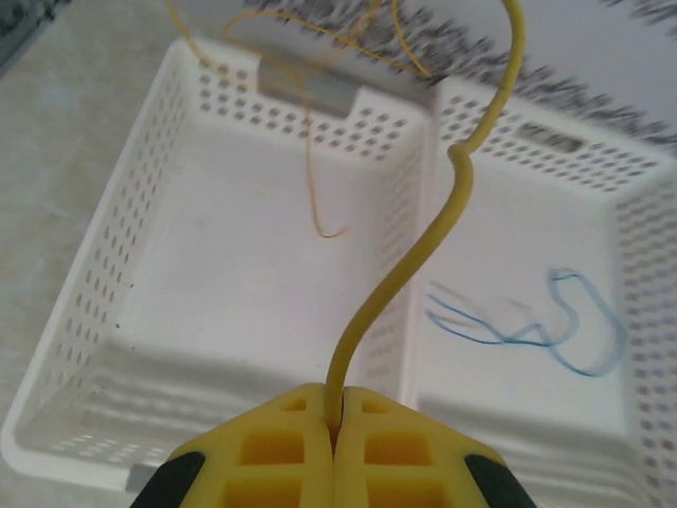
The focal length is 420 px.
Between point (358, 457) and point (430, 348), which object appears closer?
point (358, 457)

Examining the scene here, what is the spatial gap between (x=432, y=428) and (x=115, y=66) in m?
0.432

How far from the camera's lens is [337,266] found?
360mm

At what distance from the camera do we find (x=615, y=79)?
352 mm

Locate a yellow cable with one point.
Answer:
(423, 249)

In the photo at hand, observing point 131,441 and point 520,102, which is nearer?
point 131,441

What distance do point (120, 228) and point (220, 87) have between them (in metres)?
0.144

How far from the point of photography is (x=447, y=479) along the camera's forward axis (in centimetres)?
5.7

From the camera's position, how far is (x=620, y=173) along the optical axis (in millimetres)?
417

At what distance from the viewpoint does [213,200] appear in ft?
1.165

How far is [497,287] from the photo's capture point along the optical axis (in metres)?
0.390

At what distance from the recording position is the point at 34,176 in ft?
1.083

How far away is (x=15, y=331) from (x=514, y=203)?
0.448m

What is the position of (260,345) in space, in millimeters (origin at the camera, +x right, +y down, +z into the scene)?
(-55, 68, 323)

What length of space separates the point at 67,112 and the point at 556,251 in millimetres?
477

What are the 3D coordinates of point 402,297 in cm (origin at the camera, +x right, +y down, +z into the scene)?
(5.0, 2.8, 29.3)

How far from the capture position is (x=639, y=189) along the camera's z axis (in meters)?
0.418

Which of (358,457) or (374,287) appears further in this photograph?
(374,287)
